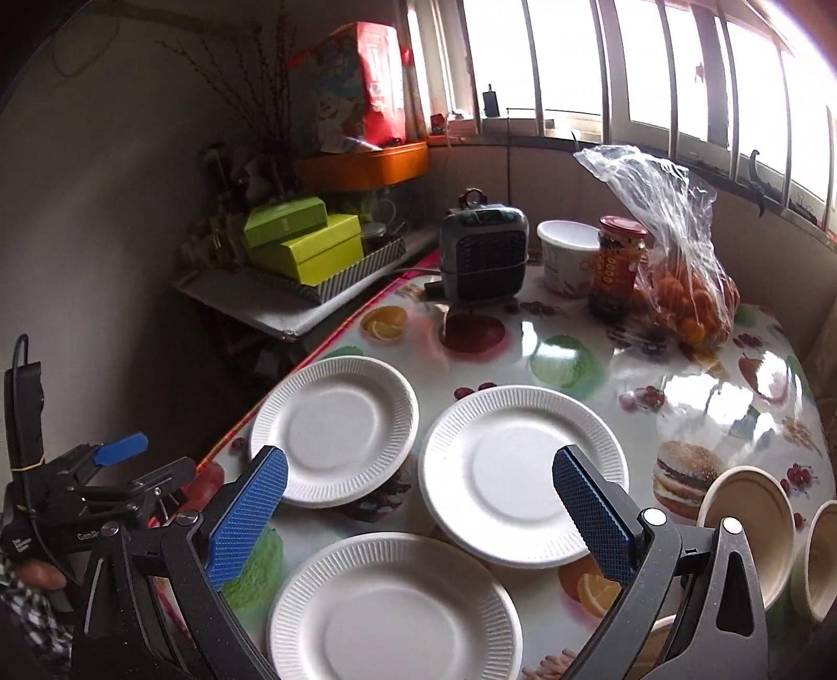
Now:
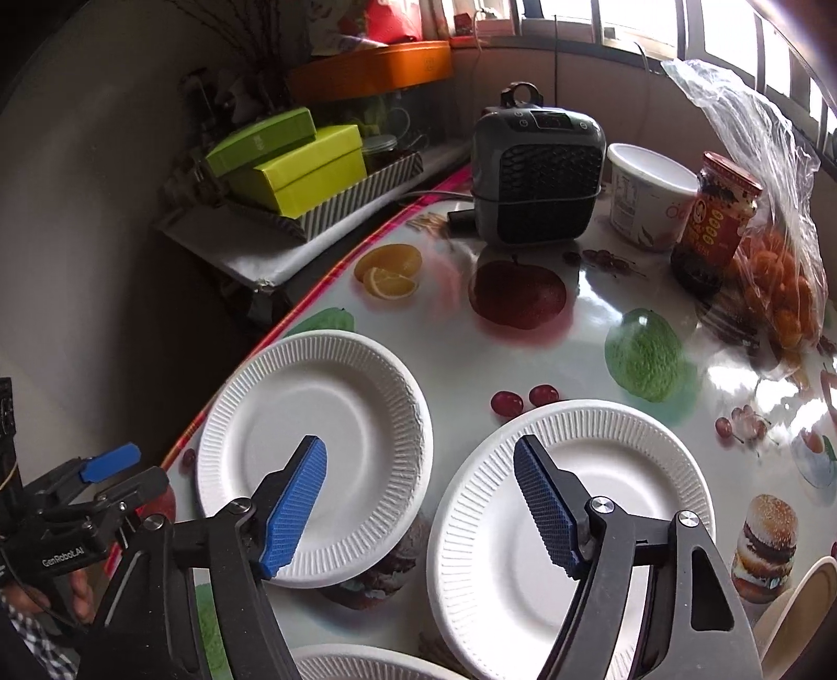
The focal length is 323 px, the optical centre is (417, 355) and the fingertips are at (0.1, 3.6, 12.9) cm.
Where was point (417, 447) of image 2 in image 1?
[409, 418]
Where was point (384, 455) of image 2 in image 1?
[388, 424]
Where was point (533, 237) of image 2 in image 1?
[483, 296]
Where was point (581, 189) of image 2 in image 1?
[512, 260]
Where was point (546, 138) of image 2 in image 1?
[486, 229]
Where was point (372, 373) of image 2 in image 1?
[379, 378]
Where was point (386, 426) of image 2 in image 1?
[389, 408]
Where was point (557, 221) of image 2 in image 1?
[499, 283]
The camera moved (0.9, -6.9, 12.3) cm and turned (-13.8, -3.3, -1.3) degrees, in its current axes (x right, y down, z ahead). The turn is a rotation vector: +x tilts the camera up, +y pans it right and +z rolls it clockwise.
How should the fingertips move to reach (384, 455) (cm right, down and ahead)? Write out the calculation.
Same point in image 1: (388, 424)
Lens distortion: small
With the camera's turn undone = (388, 424) rotated by (13.8, 3.3, 1.3) degrees = (407, 345)
Shift in y = 345 - 455 = -110 px
Pixels from centre = 345 - 355 = -10 px
Depth = (focal length · move down - pixels from centre · move ahead) / shift = (323 · (-6.9) - (-10) · 12.3) / (-110) = (-2228.7 - (-123)) / (-110) = -2105.7 / (-110) = 19.1 cm
Right of the camera ≈ -2.0 cm
Down from the camera ≈ 6.2 cm
From the fingertips = (right, down, depth) - fingertips = (-2.0, 6.2, 19.1) - (0.1, 3.6, 12.9) = (-2.1, 2.6, 6.2) cm
Would the fingertips close on that exact spot? no
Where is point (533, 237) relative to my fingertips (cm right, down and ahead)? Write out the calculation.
Same point in image 1: (483, 296)
Lens distortion: too large to triangulate
Depth by eye ≈ 26.5 cm
Right of the camera ≈ 10.5 cm
Down from the camera ≈ -10.7 cm
From the fingertips = (right, down, depth) - fingertips = (10.5, -10.7, 26.5) - (0.1, 3.6, 12.9) = (10.4, -14.3, 13.6) cm
Would the fingertips close on that exact spot? no
